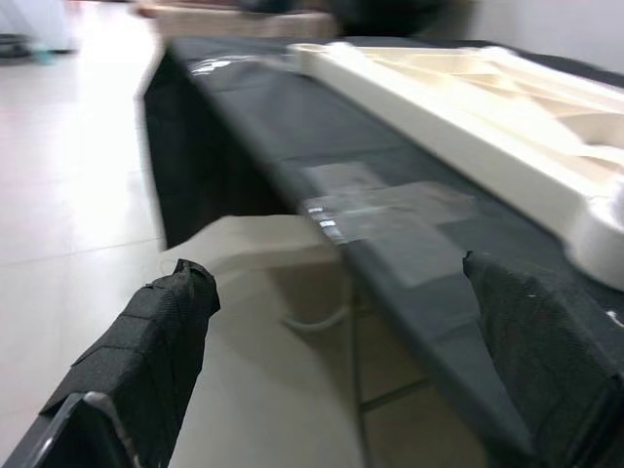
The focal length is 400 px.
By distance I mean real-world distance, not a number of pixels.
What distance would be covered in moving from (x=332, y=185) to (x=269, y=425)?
691 millimetres

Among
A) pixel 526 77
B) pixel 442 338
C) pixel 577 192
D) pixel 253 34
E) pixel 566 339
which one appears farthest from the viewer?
pixel 253 34

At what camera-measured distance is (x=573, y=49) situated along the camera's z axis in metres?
0.887

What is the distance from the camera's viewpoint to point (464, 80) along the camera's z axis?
53.0 centimetres

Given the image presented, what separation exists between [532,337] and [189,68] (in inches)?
24.24

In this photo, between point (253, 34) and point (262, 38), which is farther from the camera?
point (253, 34)

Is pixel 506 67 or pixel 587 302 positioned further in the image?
pixel 506 67

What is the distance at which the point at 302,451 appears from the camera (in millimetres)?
801

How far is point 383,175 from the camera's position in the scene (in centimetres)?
34.0

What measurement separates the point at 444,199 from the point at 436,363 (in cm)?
16.1

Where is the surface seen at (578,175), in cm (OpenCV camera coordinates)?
(19.1, -4.4, 28.7)

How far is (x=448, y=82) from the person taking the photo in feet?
1.708

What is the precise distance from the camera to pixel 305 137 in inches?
15.53

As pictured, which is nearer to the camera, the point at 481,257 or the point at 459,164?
the point at 481,257

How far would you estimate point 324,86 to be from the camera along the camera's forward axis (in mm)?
546

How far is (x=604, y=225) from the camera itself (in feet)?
0.781

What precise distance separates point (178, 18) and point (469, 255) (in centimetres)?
124.9

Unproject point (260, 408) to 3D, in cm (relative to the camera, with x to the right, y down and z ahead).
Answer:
(-12.3, 37.8, 86.5)

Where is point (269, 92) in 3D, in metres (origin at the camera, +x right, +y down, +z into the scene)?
(-0.060, -0.183, 0.505)

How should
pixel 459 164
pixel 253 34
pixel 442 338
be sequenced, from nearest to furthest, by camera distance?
1. pixel 442 338
2. pixel 459 164
3. pixel 253 34

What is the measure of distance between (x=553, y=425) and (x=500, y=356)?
1.9 cm

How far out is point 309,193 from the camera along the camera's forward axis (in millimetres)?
304
